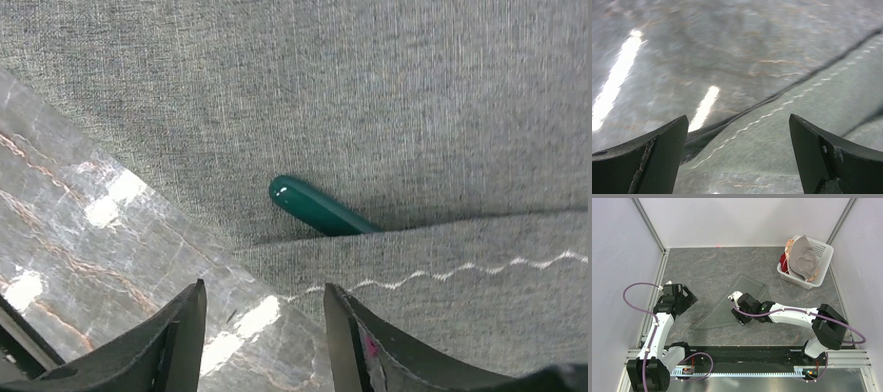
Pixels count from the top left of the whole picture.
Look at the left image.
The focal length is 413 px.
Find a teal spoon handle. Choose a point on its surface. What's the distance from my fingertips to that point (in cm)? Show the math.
Where the fingertips would meet: pixel (264, 294), depth ≈ 14.9 cm
Teal spoon handle: pixel (319, 207), depth ≈ 18.2 cm
Ahead = object depth - fingertip depth = 18.2 - 14.9 = 3.3 cm
Right of the fingertips ≈ 2.4 cm
Down from the fingertips ≈ -3.4 cm
Total distance = √(ahead² + right² + down²) = √(3.3² + 2.4² + (-3.4)²) = 5.3 cm
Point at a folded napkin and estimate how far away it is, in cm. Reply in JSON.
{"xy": [409, 89], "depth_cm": 18.0}
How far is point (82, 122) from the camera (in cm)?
19.3
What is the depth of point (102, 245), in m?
0.209
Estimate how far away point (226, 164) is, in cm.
19.5
